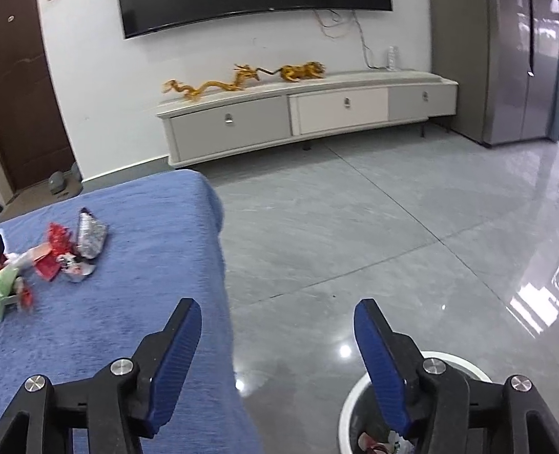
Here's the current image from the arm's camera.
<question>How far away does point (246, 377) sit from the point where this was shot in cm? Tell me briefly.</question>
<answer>Roughly 68.6 cm.</answer>
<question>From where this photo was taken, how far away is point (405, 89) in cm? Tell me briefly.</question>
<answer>160.7 cm.</answer>
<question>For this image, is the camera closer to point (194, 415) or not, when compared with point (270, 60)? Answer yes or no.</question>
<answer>Yes</answer>
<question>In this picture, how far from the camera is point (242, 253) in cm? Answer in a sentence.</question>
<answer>That's 107.5 cm.</answer>
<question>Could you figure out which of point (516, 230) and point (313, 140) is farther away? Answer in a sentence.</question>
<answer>Point (313, 140) lies farther out.</answer>
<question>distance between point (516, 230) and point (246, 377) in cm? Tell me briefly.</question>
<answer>Around 113.4 cm, point to point.</answer>
